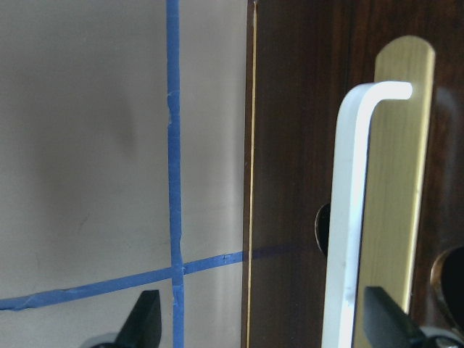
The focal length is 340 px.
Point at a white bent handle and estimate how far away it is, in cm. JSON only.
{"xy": [359, 101], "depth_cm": 14.1}
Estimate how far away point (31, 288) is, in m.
0.236
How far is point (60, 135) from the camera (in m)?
0.231
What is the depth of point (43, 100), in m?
0.223
